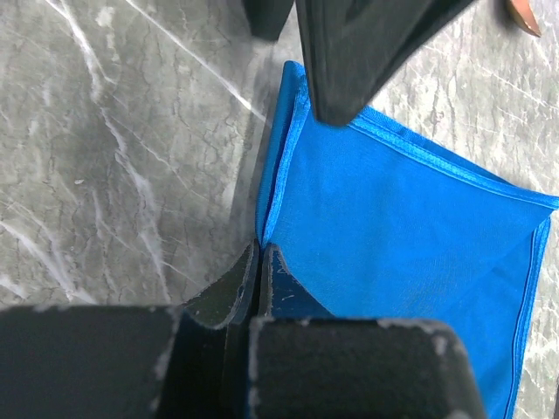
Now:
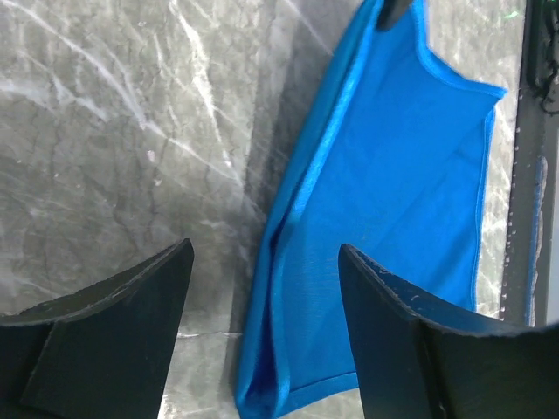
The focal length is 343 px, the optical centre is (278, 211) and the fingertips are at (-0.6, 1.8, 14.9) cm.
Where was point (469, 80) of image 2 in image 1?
[512, 186]
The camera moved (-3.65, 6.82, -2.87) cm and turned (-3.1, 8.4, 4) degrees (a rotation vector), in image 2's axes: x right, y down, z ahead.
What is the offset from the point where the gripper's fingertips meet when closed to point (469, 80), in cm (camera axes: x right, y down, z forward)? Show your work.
Match in image 1: (512, 186)
Lens distortion: small
Without the rotation = (512, 186) rotated by (3.1, -8.4, -4) degrees = (443, 157)
Disparity in y = 157 − 80 = 77 px
Pixels from centre = 157 − 211 = -54 px
Depth = (focal length × move down − pixels from centre × move ahead) / disparity = (343 × 6.82 − (-54) × (-2.87)) / 77 = (2339.26 − 154.98) / 77 = 2184.28 / 77 = 28.4 cm
Right of the camera ≈ 16.1 cm
Down from the camera ≈ -11.0 cm
Offset = (right, down, depth) − fingertips = (16.1, -11.0, 28.4) − (-0.6, 1.8, 14.9) = (16.7, -12.8, 13.5) cm
Is that point where the fingertips would close? no
